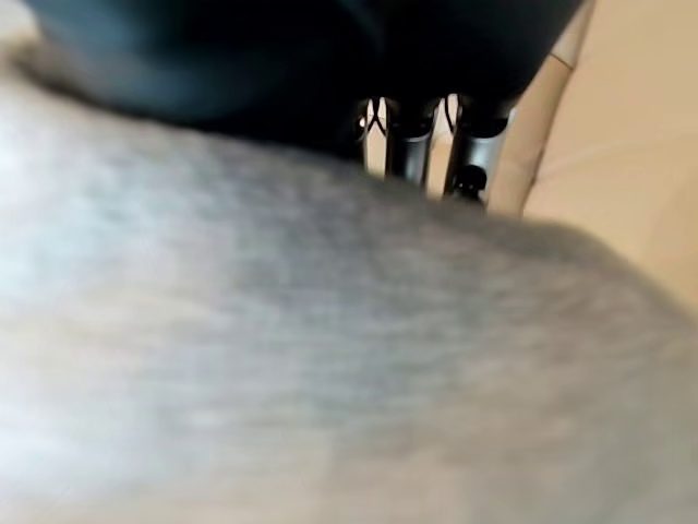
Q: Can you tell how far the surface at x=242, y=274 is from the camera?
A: 2.6 inches
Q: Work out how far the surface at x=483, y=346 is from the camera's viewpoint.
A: 3.0 inches
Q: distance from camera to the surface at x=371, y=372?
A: 2.7 inches
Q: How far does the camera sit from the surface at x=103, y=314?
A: 2.4 inches
